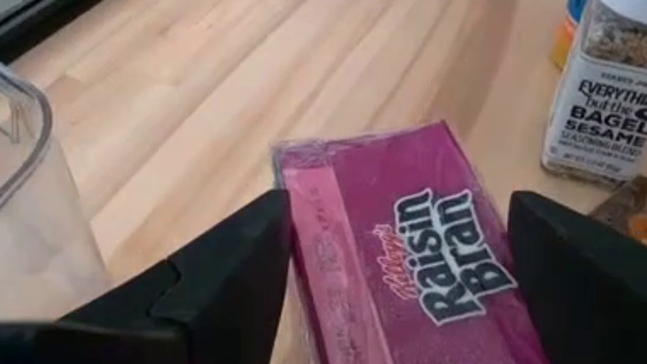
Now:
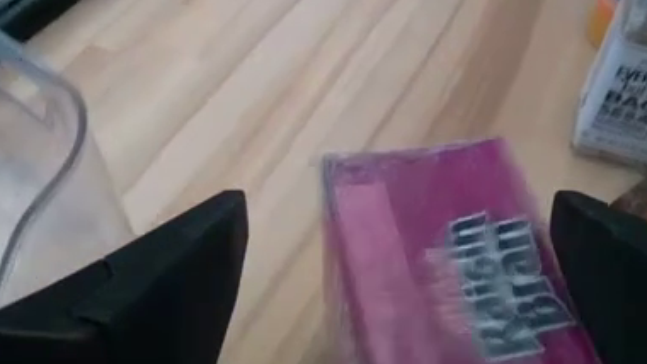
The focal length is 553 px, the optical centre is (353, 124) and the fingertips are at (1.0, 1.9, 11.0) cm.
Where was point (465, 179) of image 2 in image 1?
[411, 160]
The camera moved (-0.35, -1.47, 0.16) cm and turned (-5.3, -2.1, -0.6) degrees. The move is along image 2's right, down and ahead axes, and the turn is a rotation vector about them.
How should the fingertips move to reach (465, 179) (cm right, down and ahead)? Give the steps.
Same point in image 1: (411, 160)
Lens distortion: small
Without the rotation = (411, 160) rotated by (5.3, 2.1, 0.6) degrees = (431, 110)
Parallax in y = 110 − 179 = -69 px
Pixels from centre = 110 − 124 = -14 px
Depth = (focal length × move down − pixels from centre × move ahead) / parallax = (553 × (-1.47) − (-14) × 0.16) / (-69) = (-812.91 − (-2.24)) / (-69) = -810.67 / (-69) = 11.7 cm
Right of the camera = (x − centre x) × depth / focal length = (465 − 353) × 11.7 / 553 = 2.4 cm
Down from the camera = (y − centre y) × depth / focal length = (179 − 124) × 11.7 / 553 = 1.2 cm
From the fingertips = (right, down, depth) − fingertips = (2.4, 1.2, 11.7) − (1.0, 1.9, 11.0) = (1.4, -0.7, 0.7) cm
Between the fingers? maybe
